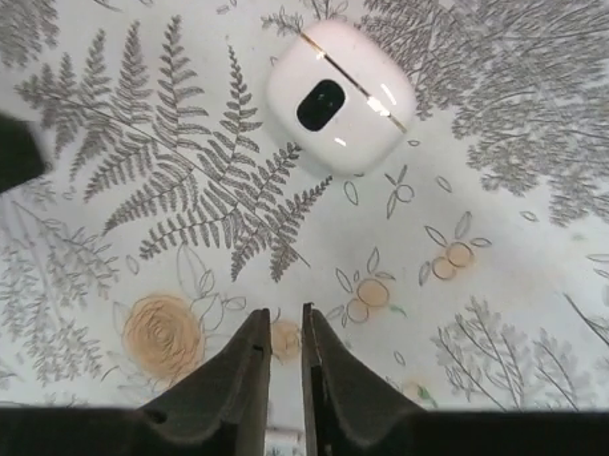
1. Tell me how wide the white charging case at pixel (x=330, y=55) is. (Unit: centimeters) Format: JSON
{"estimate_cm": 5.2}
